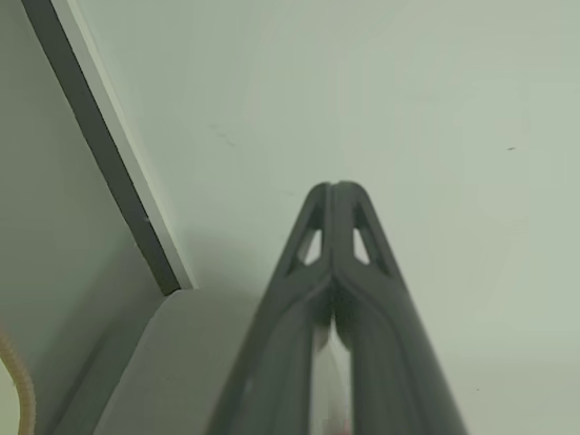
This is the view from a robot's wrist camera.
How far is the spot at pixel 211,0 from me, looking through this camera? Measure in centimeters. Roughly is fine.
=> 56 cm
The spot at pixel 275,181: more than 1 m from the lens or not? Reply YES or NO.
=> NO
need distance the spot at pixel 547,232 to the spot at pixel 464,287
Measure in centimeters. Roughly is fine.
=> 15 cm
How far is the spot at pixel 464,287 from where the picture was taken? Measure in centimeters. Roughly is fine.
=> 74 cm
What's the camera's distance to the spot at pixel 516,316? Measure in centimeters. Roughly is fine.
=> 75 cm
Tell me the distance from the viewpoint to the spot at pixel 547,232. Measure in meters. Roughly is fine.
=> 0.66 m
